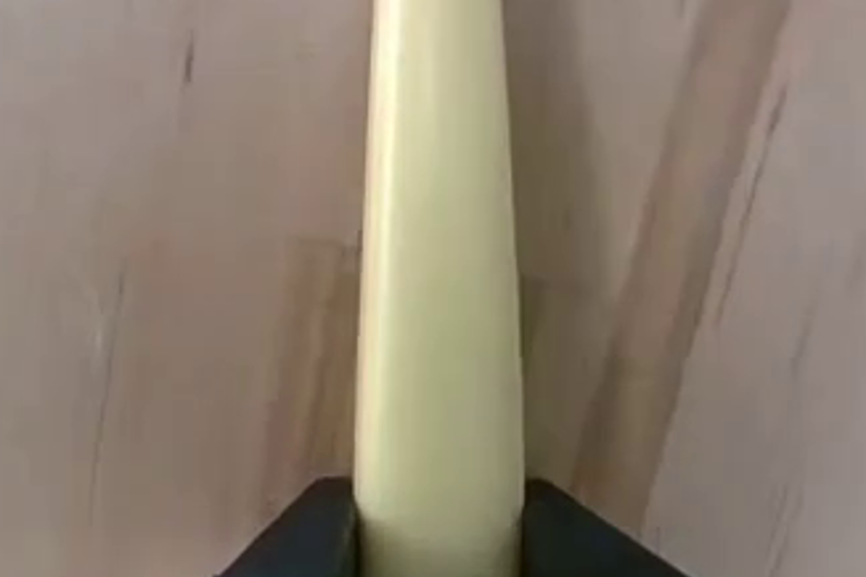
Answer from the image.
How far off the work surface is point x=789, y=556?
Approx. 0.0 cm
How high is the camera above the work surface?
Approx. 9.9 cm
